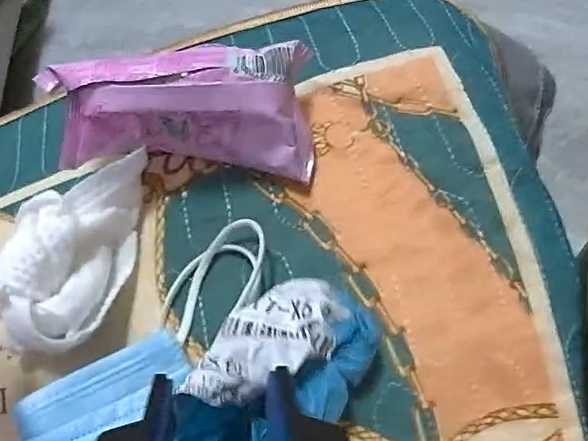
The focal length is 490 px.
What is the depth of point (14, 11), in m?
0.585
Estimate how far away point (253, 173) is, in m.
0.204
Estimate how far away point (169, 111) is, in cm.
17.9
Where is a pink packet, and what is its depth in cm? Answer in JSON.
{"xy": [190, 112], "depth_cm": 18.0}
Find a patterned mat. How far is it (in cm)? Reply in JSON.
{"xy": [421, 236], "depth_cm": 17.1}
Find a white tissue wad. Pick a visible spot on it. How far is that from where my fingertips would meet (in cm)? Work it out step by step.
Where the fingertips would meet: at (227, 403), depth ≈ 12.9 cm
White tissue wad: at (63, 260), depth ≈ 18.6 cm
Ahead = object depth − fingertip depth = 18.6 − 12.9 = 5.7 cm
Right of the fingertips ≈ -6.4 cm
Down from the fingertips ≈ -4.0 cm
Total distance = √(ahead² + right² + down²) = √(5.7² + (-6.4)² + (-4.0)²) = 9.5 cm
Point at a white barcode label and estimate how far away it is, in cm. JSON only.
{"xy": [287, 350], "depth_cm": 13.8}
